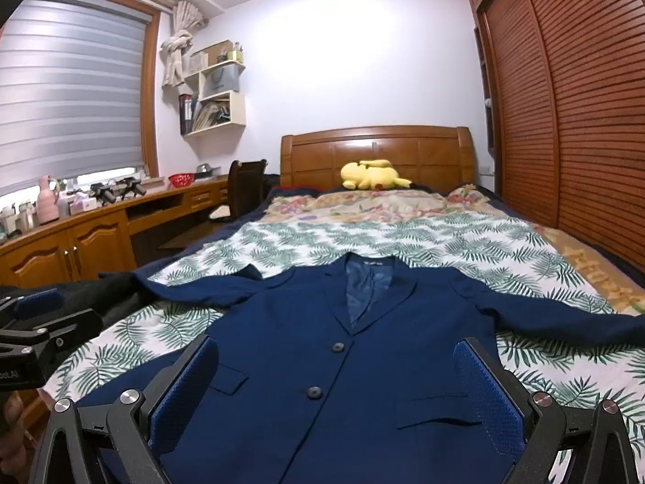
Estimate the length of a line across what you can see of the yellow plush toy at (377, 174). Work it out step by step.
Physical size: about 38.5 cm
Endpoints: (340, 174), (398, 174)
Size in the image = 398 - 340 = 58 px
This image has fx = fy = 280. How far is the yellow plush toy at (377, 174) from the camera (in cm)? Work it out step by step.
Distance from the camera = focal length * physical size / size in the image = 280 * 38.5 / 58 = 185.9 cm
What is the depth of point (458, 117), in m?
1.836
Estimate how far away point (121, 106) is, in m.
1.358
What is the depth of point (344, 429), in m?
0.247
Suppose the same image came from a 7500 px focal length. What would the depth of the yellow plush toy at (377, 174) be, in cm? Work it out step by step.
Distance from the camera = focal length * physical size / size in the image = 7500 * 38.5 / 58 = 4978.4 cm
